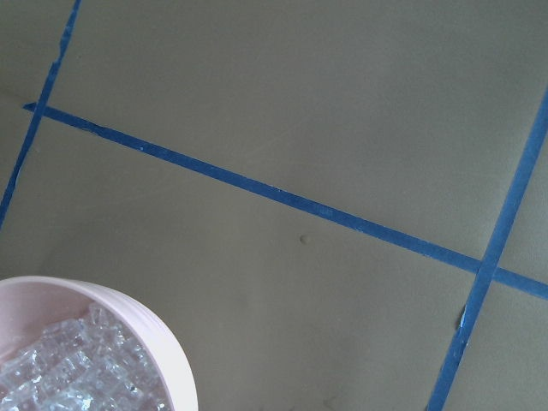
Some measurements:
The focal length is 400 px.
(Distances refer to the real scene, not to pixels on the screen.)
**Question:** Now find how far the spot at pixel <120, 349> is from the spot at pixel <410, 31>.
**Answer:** 12.7 inches

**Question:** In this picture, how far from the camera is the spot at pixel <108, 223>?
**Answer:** 13.6 inches

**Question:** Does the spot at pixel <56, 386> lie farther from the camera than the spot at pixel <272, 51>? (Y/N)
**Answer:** N

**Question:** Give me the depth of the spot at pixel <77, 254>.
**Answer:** 13.7 inches

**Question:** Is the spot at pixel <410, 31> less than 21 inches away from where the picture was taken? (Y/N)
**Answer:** Y

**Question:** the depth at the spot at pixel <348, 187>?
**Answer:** 12.0 inches

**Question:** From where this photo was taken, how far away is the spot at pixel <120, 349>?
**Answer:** 11.3 inches

